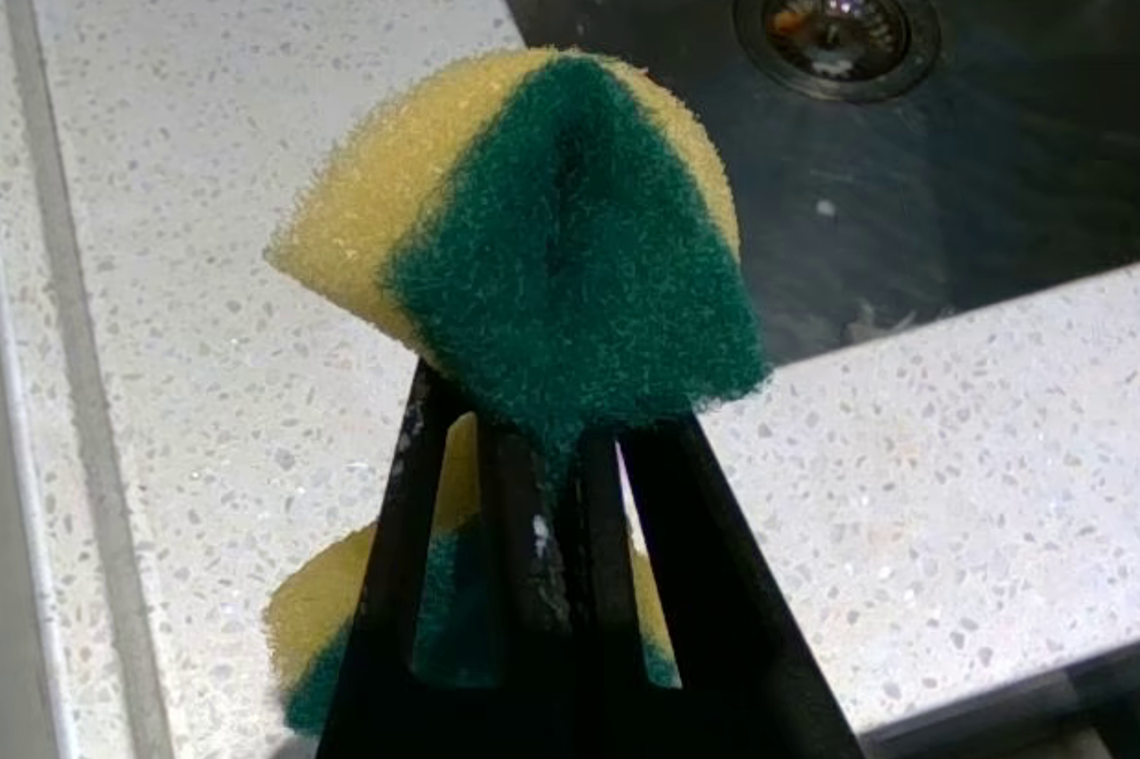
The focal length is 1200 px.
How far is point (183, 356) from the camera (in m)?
0.343
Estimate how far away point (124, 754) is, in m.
0.281
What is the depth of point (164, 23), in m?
0.410
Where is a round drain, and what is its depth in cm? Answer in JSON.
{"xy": [840, 41], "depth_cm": 69.2}
